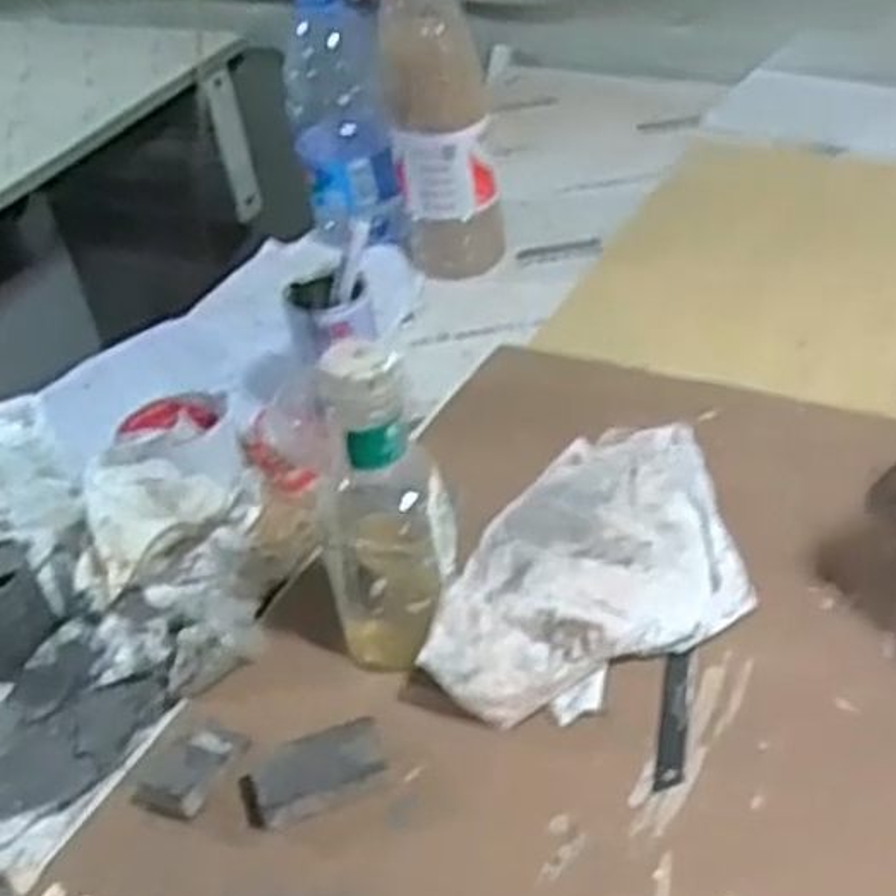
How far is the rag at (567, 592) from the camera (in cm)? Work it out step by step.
Edges: (419, 667), (715, 489)
Actual span ≈ 21.3 cm
Apparent span = sqrt((715 - 419)^2 + (667 - 489)^2) = 345 px
Focal length ≈ 1180 px
Distance = focal length * actual span / apparent span = 1180 * 21.3 / 345 = 72.9 cm
